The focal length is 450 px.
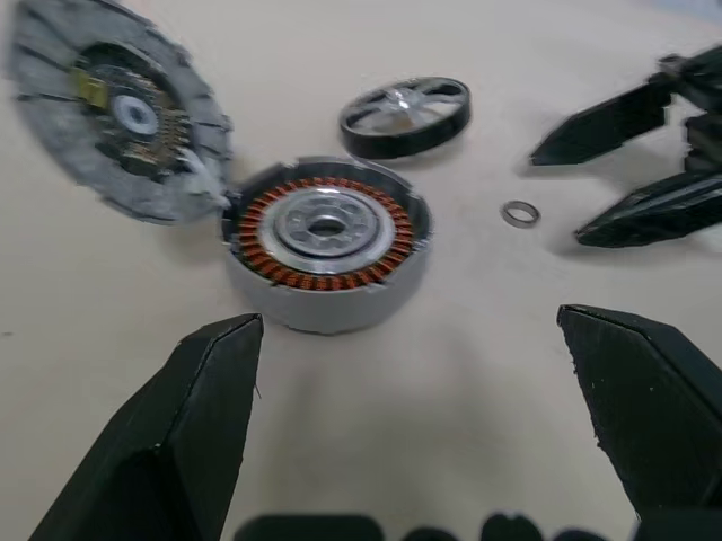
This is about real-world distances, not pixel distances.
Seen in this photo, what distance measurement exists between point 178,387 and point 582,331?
0.260 ft

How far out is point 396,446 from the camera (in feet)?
0.470

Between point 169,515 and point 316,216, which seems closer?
point 169,515

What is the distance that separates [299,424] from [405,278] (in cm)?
6.5

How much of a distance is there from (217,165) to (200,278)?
1.90 inches

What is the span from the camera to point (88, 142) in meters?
0.139

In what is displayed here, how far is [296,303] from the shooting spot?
6.38 inches

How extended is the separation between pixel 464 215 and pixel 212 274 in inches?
4.88

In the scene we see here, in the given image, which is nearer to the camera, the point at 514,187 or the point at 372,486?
the point at 372,486

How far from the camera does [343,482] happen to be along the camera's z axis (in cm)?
13.4

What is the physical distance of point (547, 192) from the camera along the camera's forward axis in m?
0.243

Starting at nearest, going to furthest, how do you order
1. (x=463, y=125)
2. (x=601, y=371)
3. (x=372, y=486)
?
(x=601, y=371), (x=372, y=486), (x=463, y=125)

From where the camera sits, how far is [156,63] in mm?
174

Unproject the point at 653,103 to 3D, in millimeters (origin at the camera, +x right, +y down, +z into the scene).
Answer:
(154, -90, 232)

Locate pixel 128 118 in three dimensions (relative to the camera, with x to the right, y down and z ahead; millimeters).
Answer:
(-84, -56, 159)

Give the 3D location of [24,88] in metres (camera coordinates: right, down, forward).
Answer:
(-0.093, -0.052, 0.122)

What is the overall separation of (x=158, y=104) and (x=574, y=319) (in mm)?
166

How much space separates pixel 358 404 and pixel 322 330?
0.032 metres

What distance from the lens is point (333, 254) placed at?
0.174 metres

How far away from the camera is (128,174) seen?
150 millimetres

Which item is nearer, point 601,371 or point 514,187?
point 601,371

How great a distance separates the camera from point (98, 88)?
14.9 centimetres

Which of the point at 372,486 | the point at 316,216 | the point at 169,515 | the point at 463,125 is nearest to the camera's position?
the point at 169,515
